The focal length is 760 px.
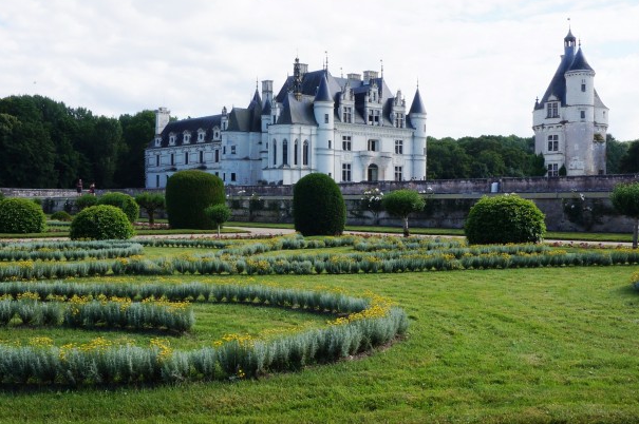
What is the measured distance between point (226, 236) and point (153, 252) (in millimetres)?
6099

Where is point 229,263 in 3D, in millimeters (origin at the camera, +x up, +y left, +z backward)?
(-1122, 1970, -16710)

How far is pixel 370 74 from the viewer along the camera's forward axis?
3077 inches

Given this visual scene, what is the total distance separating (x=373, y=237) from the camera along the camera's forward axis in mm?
25386

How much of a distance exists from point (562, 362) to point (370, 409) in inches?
106

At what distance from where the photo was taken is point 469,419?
6440 mm

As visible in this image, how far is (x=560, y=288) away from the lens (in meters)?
14.0

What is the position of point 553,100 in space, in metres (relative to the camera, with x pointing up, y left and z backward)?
(9.78, -20.55, -67.57)

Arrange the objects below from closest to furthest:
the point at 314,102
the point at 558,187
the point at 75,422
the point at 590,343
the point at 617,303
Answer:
the point at 75,422
the point at 590,343
the point at 617,303
the point at 558,187
the point at 314,102

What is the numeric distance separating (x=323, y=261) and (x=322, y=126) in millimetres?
53561

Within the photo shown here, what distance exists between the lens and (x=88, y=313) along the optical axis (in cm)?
1026

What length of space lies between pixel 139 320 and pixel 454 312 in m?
4.54

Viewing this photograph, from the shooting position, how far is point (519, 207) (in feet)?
71.0

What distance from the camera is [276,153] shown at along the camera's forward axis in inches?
2740

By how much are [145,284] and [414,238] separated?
13.2m

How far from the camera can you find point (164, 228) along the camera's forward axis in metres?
33.9

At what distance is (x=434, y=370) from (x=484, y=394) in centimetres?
89

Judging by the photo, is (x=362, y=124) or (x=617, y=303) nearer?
(x=617, y=303)

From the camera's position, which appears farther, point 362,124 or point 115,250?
point 362,124

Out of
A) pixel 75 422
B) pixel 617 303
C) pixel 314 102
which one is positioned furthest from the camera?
pixel 314 102

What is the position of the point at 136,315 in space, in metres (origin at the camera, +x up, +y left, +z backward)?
(-1.38, 2.43, -10.10)

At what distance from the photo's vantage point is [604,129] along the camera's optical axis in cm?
6789

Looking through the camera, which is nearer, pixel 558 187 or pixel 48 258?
pixel 48 258
